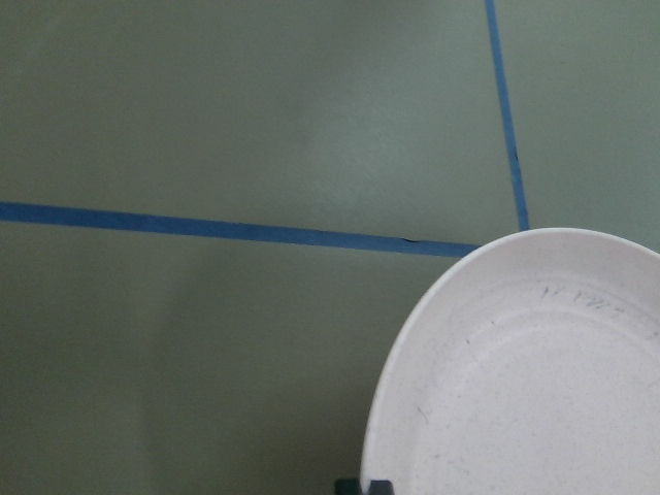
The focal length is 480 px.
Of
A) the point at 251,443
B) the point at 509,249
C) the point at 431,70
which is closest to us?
the point at 509,249

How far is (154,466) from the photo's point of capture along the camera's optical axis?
234 mm

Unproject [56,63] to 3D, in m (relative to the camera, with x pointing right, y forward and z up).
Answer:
(-0.156, 0.272, 0.106)

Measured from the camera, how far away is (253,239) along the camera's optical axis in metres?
0.28

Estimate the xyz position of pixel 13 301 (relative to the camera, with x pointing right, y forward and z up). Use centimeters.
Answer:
(-15.4, 23.3, -2.5)

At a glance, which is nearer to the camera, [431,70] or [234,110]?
[234,110]

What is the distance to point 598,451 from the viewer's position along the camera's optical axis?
222 mm

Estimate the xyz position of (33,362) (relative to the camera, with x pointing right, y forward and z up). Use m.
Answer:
(-0.142, 0.229, -0.054)

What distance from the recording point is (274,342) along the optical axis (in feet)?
0.89

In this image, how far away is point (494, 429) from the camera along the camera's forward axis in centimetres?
21.3

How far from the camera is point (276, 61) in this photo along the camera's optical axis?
1.062 ft

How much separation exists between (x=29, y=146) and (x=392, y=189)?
216 millimetres

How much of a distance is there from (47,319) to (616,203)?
1.377 feet

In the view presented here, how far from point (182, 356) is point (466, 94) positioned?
28.5cm

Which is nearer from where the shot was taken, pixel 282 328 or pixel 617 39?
pixel 282 328

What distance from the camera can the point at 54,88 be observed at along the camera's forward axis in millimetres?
268

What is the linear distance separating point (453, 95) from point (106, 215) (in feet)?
0.86

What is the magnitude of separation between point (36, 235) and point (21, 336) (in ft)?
0.17

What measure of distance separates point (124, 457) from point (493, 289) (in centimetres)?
19.2

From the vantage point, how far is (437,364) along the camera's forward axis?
20.9 centimetres

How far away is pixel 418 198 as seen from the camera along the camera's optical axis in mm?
333

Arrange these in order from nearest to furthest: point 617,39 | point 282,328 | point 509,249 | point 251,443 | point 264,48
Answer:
point 509,249, point 251,443, point 282,328, point 264,48, point 617,39

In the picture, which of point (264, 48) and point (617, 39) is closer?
point (264, 48)
